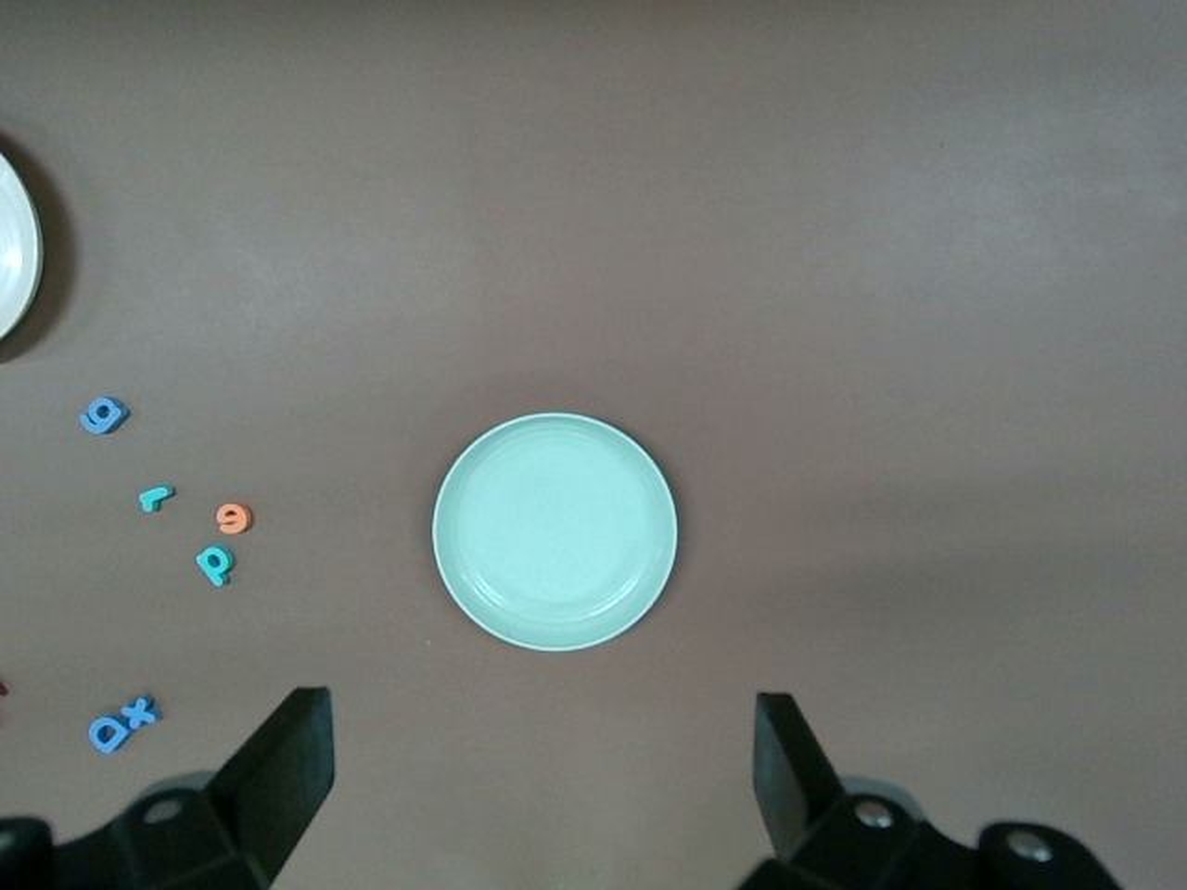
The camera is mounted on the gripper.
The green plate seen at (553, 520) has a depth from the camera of 60cm.
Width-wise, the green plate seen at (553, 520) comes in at 20cm.
